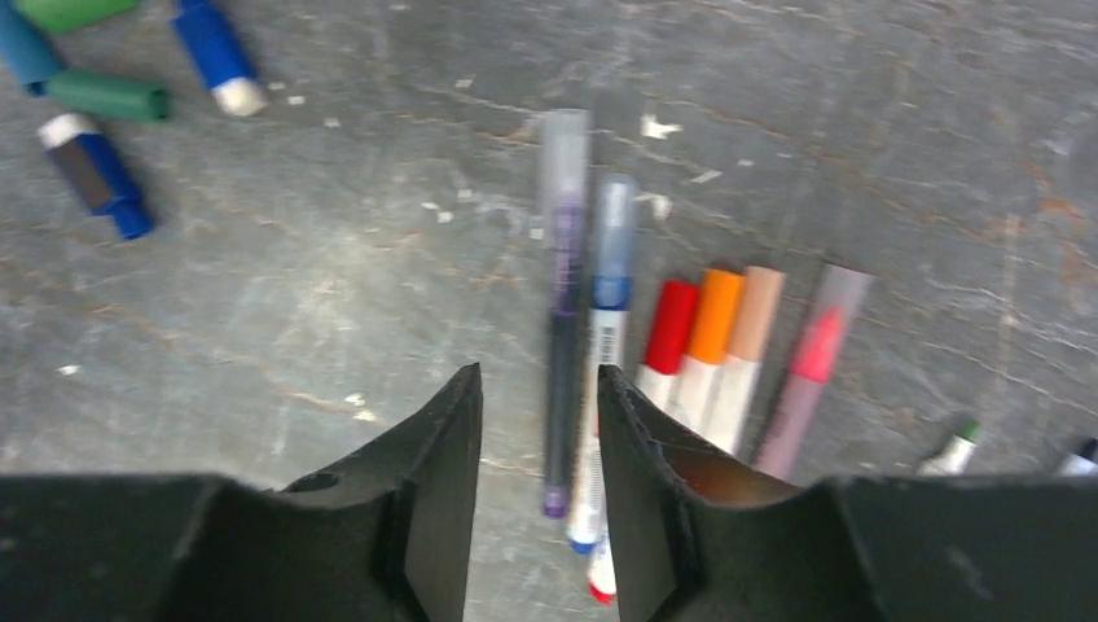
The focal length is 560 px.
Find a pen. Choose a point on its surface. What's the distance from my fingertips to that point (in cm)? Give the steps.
Where the fingertips would meet: pixel (540, 376), depth ≈ 15.0 cm
Pen: pixel (566, 122), depth ≈ 17.4 cm
Ahead = object depth - fingertip depth = 17.4 - 15.0 = 2.4 cm
Right of the fingertips ≈ 0.8 cm
Down from the fingertips ≈ -7.6 cm
Straight-line distance = √(ahead² + right² + down²) = √(2.4² + 0.8² + (-7.6)²) = 8.0 cm
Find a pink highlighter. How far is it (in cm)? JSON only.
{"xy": [844, 285], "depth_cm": 18.9}
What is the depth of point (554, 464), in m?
0.20
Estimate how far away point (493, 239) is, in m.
0.19
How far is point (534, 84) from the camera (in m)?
0.18
